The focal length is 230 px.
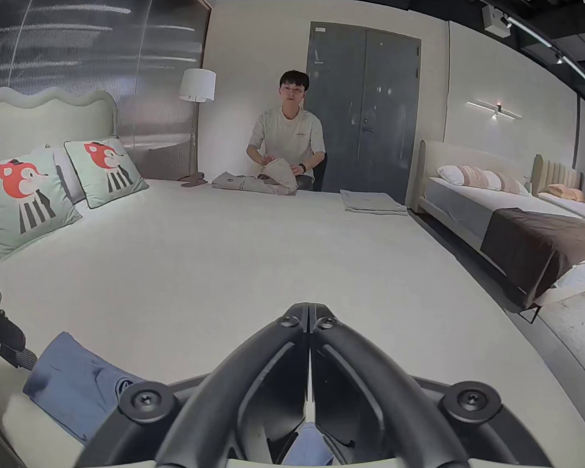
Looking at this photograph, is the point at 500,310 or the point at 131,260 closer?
the point at 500,310

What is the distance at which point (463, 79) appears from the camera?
201.0 cm

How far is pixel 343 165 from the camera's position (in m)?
2.696

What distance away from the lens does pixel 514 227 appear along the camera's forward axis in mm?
1026

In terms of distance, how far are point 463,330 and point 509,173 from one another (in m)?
3.395

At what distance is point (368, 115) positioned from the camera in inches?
95.57

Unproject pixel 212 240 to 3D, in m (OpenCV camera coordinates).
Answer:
(-0.239, 0.022, 0.675)

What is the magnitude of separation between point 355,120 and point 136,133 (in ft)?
7.728

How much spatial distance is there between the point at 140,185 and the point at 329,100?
7.339 ft

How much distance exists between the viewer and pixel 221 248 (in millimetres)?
637

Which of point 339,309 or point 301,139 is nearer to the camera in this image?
point 339,309

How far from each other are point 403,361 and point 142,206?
3.492ft

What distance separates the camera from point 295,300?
46.1 centimetres

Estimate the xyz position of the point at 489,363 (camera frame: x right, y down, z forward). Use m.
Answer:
(0.333, 0.244, 0.269)

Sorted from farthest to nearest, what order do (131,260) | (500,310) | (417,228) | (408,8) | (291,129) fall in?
1. (408,8)
2. (291,129)
3. (417,228)
4. (131,260)
5. (500,310)

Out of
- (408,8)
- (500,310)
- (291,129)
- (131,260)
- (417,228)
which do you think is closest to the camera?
(500,310)

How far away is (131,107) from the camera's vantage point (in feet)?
4.819

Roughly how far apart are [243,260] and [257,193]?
2.109 ft

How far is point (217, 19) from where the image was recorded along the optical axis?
6.698ft

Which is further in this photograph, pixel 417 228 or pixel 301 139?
pixel 301 139

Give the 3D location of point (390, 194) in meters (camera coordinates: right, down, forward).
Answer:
(1.263, -0.501, 2.802)

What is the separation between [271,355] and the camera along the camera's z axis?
3.01 inches

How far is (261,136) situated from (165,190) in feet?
2.450
